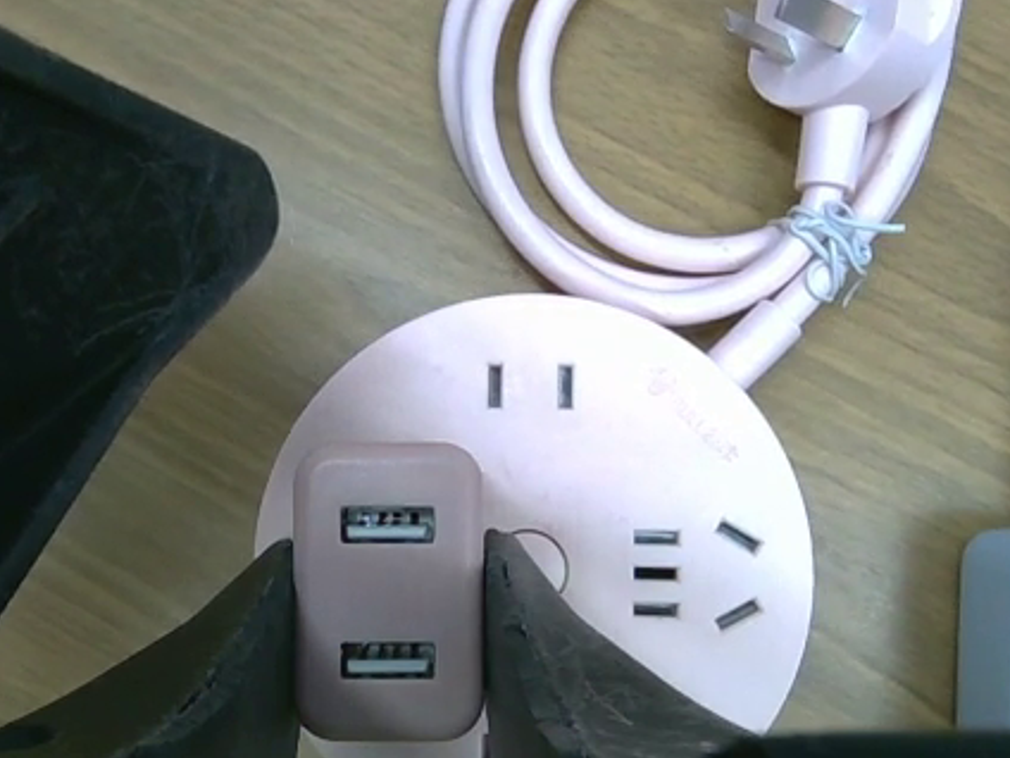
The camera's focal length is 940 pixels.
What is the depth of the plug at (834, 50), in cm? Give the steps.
Real span ≈ 3.4 cm
Opposite edges: (751, 50), (951, 50)
Span in pixels = 951 - 751 = 200 px
Distance = focal length * real span / span in pixels = 940 * 3.4 / 200 = 16.0 cm
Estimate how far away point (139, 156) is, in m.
0.08
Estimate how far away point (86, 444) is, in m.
0.08
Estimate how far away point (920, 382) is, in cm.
17.5
